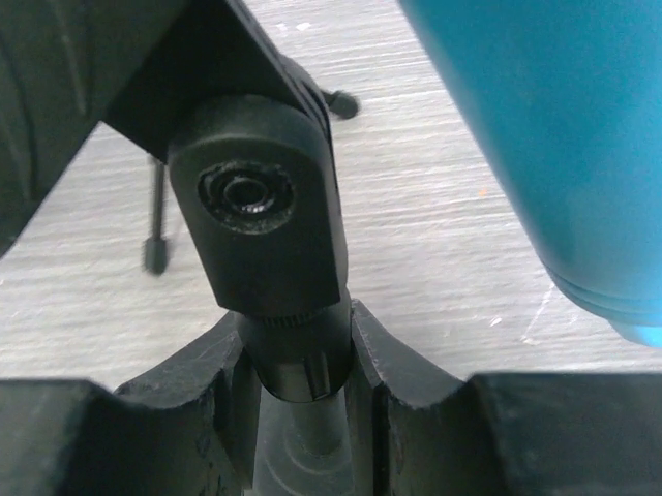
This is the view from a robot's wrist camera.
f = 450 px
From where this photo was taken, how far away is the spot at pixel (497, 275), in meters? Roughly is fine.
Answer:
Roughly 0.24 m.
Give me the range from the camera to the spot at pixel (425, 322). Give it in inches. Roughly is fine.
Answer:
Roughly 9 in.
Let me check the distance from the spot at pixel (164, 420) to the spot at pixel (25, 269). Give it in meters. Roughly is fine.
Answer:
Roughly 0.28 m.
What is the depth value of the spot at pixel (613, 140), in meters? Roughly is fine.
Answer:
Roughly 0.07 m.
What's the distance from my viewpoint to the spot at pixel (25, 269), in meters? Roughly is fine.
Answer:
Roughly 0.27 m.
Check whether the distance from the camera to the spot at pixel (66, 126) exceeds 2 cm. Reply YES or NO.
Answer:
YES.
